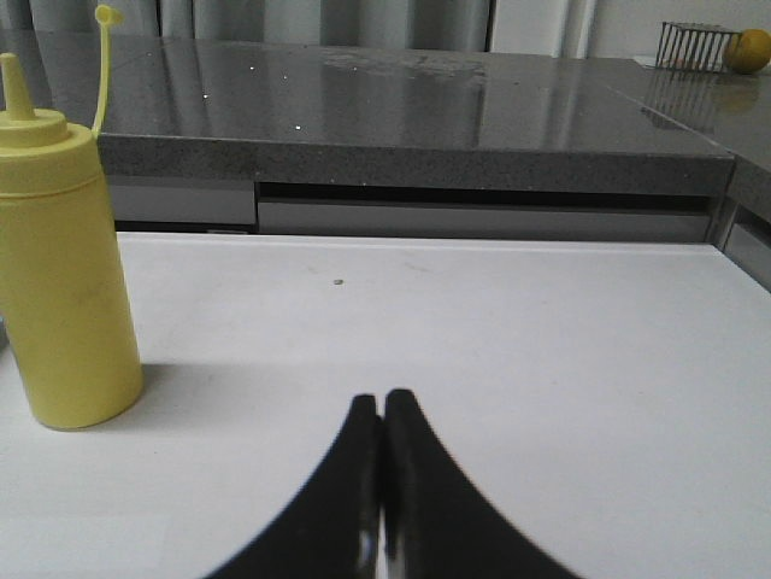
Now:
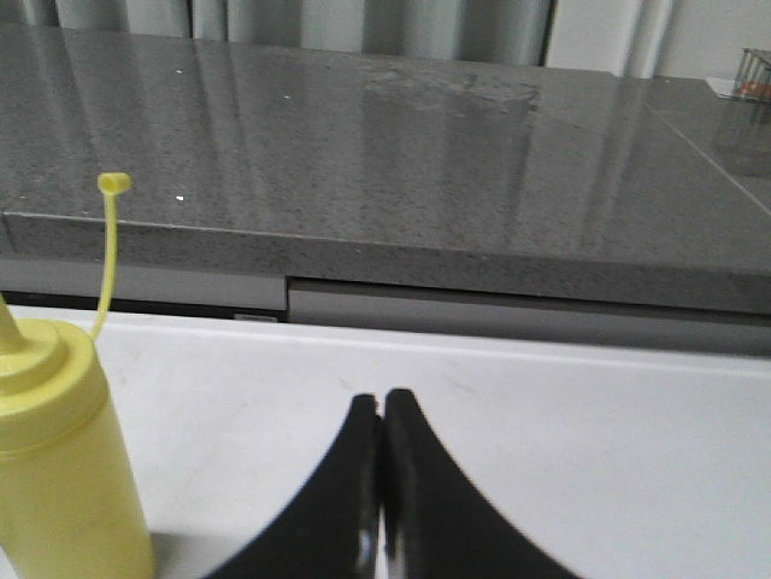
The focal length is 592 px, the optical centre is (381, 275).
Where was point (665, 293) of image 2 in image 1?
[593, 181]
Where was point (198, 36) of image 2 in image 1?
[166, 35]
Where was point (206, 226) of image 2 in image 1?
[179, 135]
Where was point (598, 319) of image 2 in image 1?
[538, 216]
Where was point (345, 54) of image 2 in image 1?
[305, 45]
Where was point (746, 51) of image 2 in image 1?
[664, 24]
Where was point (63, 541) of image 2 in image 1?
[62, 302]
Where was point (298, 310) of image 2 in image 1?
[266, 223]
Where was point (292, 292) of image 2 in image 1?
[260, 204]
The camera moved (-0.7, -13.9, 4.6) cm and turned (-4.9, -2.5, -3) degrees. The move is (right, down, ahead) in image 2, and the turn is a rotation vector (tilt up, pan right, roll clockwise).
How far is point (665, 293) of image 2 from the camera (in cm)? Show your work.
Match in image 1: (593, 181)
Lens distortion: small
Corrected for the turn = (593, 181) rotated by (4.9, 2.5, 3) degrees = (633, 139)
Shift in y = 139 - 293 = -154 px
Pixels from centre = 139 - 275 = -136 px
Depth = (focal length * move down - pixels from centre * move ahead) / shift = (592 * (-13.9) - (-136) * 4.6) / (-154) = (-8228.8 - (-625.6)) / (-154) = -7603.2 / (-154) = 49.4 cm
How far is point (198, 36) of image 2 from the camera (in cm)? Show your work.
Match in image 1: (166, 35)
Lens distortion: small
Corrected for the turn = (166, 35) rotated by (4.9, 2.5, 3) degrees = (201, -33)
Shift in y = -33 - 36 = -69 px
Pixels from centre = -33 - 275 = -308 px
Depth = (focal length * move down - pixels from centre * move ahead) / shift = (592 * (-13.9) - (-308) * 4.6) / (-69) = (-8228.8 - (-1416.8)) / (-69) = -6812 / (-69) = 98.7 cm
